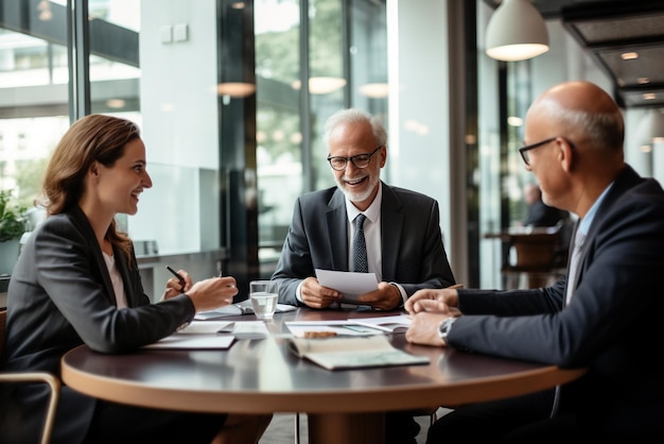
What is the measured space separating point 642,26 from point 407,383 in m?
7.02

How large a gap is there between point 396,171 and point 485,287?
8.62ft

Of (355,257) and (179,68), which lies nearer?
(355,257)

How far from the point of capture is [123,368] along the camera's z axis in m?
1.57

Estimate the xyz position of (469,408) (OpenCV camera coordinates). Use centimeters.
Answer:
(40, 54, 212)

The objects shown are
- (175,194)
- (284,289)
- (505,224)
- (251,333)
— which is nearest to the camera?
(251,333)

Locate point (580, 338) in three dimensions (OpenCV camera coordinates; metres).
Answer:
(0.52, 0.24, 1.54)

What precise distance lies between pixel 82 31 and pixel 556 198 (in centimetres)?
252

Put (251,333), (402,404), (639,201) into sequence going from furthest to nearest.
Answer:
(251,333)
(639,201)
(402,404)

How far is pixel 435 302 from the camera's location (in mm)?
2039

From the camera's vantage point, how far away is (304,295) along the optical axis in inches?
98.6

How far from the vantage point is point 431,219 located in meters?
2.89

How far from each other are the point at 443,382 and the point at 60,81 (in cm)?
264

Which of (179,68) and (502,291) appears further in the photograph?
(179,68)

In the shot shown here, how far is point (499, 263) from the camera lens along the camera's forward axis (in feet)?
32.0

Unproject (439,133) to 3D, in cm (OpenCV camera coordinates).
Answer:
(93, -76, 634)

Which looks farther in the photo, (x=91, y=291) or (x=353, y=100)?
(x=353, y=100)

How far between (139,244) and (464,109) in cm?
356

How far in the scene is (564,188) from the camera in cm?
184

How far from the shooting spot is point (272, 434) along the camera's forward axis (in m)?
3.57

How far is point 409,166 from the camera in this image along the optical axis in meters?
6.44

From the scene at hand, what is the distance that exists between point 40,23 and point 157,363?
7.16ft

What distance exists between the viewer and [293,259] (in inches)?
113
